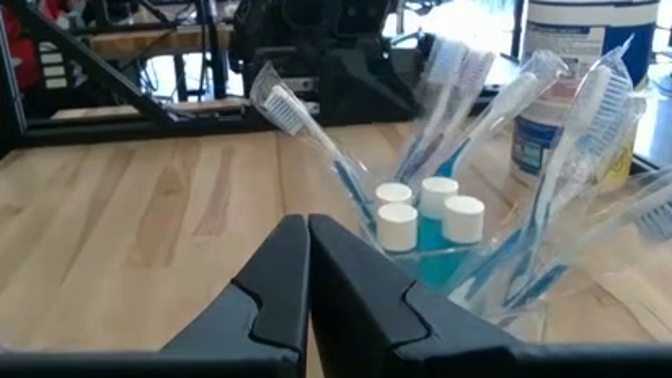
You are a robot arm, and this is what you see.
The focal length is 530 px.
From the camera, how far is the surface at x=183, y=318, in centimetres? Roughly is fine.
38 cm
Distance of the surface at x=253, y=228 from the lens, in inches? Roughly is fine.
19 in
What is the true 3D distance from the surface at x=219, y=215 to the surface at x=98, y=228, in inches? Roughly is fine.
5 in
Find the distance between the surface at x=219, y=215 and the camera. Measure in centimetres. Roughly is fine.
52 cm
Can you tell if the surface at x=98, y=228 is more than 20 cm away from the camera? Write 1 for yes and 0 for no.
1
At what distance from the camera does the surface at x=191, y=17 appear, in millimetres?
1772 mm
